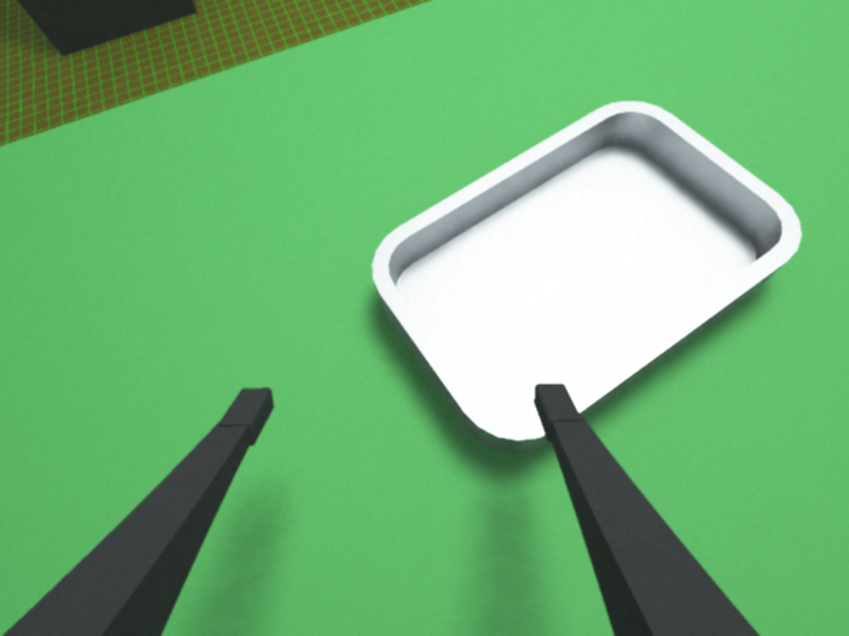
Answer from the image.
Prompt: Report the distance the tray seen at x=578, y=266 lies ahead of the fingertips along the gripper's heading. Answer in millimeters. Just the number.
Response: 88

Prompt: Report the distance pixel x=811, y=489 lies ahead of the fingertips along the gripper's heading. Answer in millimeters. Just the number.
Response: 15

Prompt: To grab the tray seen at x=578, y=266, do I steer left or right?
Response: right

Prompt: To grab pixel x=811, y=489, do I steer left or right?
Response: right

